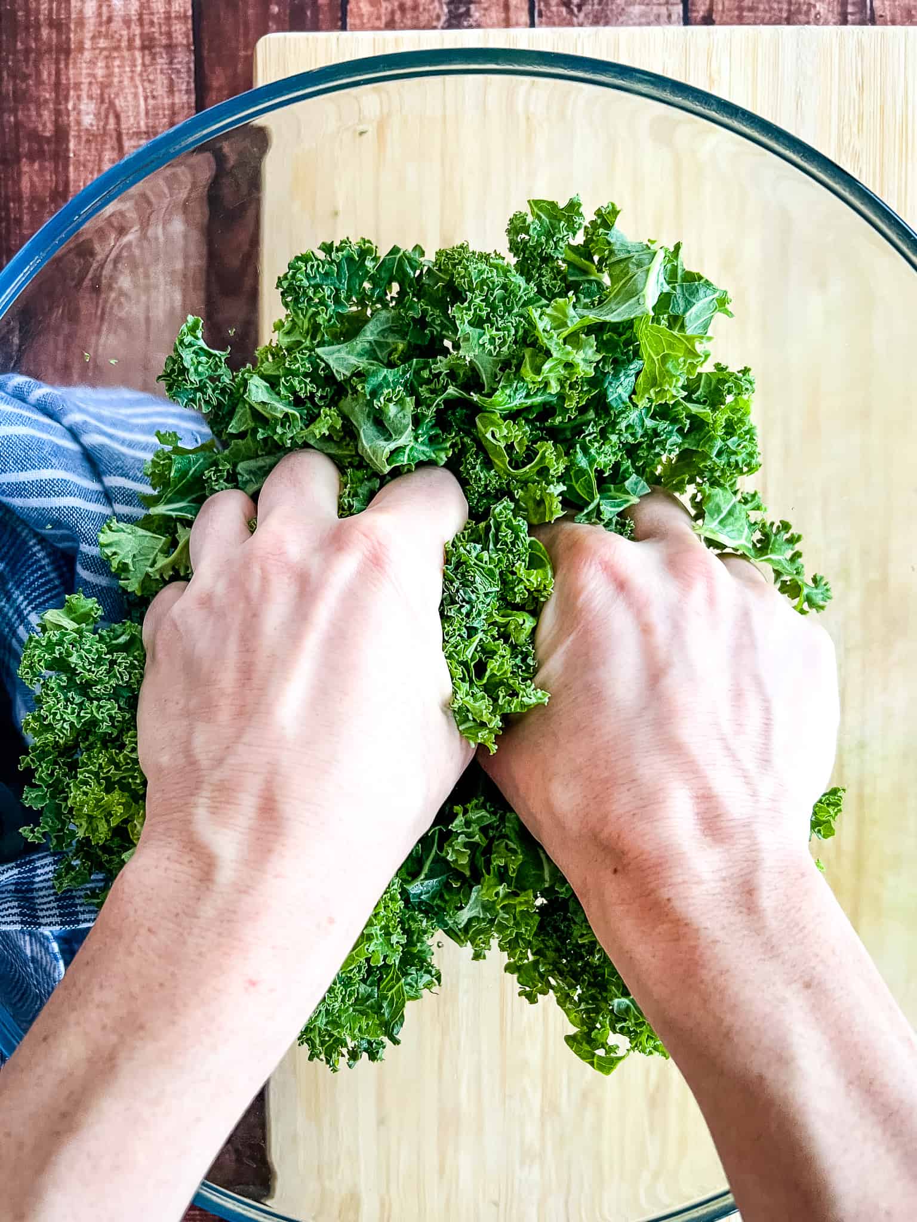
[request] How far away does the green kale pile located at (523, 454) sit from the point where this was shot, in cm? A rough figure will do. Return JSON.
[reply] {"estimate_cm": 40}
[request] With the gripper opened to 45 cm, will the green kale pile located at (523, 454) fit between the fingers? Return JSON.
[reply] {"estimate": true}
